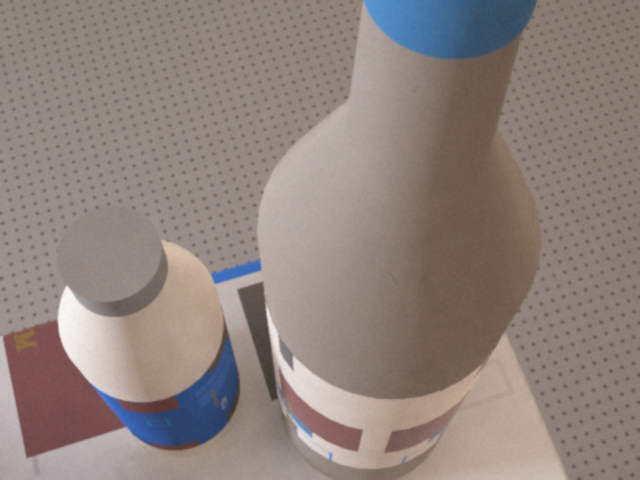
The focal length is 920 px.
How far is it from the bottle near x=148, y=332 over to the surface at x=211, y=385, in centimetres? 6.0
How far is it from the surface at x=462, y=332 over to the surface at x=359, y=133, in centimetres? 6.6
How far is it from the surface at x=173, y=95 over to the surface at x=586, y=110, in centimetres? 70.2
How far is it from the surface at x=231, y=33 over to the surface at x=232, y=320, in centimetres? 126.2
